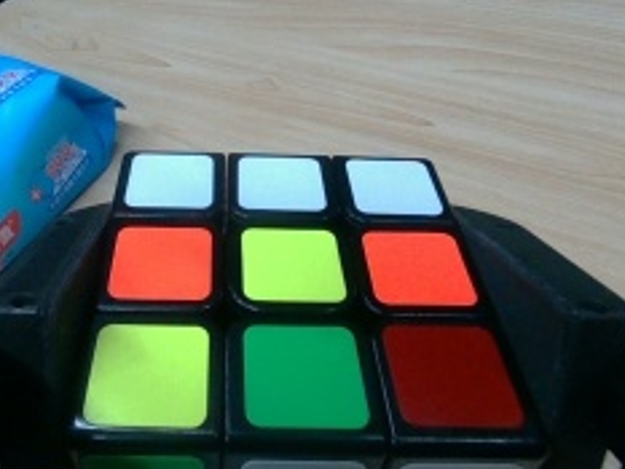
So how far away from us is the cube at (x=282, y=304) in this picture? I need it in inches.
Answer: 3
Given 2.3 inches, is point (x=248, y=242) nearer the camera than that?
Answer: No
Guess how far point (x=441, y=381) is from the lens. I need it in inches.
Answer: 3
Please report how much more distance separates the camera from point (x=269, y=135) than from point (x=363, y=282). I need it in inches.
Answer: 9
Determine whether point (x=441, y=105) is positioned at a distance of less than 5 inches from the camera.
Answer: No
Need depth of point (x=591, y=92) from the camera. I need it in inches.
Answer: 12
